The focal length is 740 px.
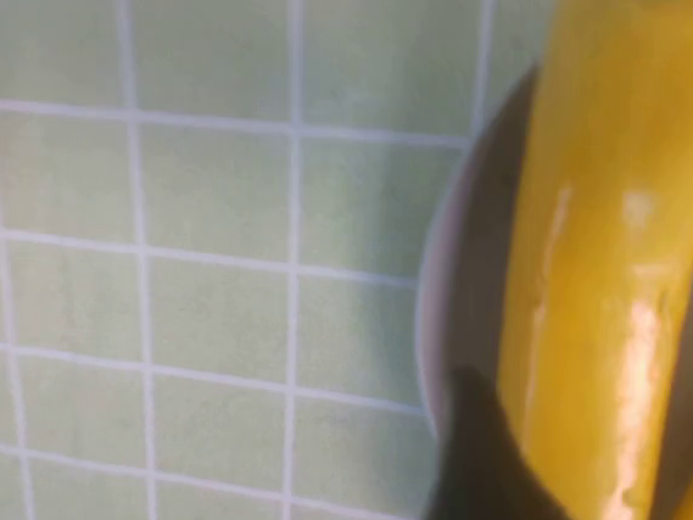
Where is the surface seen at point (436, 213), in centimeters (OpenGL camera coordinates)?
(2.5, 1.3, -20.5)

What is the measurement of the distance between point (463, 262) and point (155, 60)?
0.329 ft

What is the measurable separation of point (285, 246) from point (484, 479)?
0.468 feet

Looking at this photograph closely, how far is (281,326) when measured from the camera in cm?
22.6

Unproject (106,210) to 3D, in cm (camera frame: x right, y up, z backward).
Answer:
(-7.3, 1.5, -22.4)

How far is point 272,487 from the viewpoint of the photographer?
24.5 cm

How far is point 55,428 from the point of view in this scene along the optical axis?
0.835 ft

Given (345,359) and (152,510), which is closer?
(345,359)

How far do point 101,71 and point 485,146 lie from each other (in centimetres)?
10.9

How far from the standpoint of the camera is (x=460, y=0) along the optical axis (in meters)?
0.186

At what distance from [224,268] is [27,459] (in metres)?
0.111

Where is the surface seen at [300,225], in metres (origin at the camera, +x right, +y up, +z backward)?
(-0.013, 0.010, -0.214)

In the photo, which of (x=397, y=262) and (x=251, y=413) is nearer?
(x=397, y=262)

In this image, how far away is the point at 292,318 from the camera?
0.735 feet

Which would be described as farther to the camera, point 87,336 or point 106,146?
point 87,336

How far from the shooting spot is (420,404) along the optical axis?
8.85 inches

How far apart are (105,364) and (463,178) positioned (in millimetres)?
134

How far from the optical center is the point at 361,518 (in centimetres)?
24.2

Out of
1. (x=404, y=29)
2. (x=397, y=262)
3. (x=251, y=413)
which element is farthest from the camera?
(x=251, y=413)

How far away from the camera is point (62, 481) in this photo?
26.2 centimetres

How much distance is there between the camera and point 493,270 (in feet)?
0.630

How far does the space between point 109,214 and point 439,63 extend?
0.107m

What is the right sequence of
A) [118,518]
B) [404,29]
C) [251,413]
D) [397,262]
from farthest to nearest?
1. [118,518]
2. [251,413]
3. [397,262]
4. [404,29]
